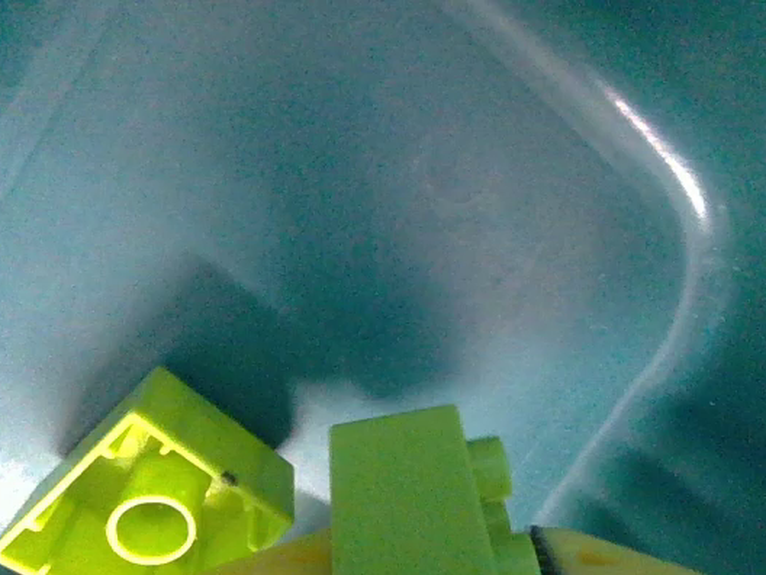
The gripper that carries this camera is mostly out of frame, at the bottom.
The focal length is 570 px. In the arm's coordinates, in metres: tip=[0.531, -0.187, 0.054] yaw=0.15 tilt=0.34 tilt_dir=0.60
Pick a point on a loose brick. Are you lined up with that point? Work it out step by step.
Loose brick: at (145, 508)
Spot straight below the gripper: (450, 555)
Gap right in the image ≈ -0.049 m
Gap up in the image ≈ 0.003 m
Image right, in the arm's axes = (cos(yaw), sin(yaw)) = (cos(0.15), sin(0.15)) = (0.989, 0.149)
Image up, in the arm's axes = (-sin(yaw), cos(yaw)) = (-0.149, 0.989)
Move = gap right × image right + gap up × image up = -0.049 × (0.989, 0.149) + 0.003 × (-0.149, 0.989) = (-0.049, -0.004) m
Goal = tip + move = (0.531, -0.187) + (-0.049, -0.004) = (0.482, -0.191) m
Length of the move = √((-0.049)² + (-0.004)²) = 0.049 m
Lined up (within 0.02 m)? 0.049 ≥ 0.02, so no
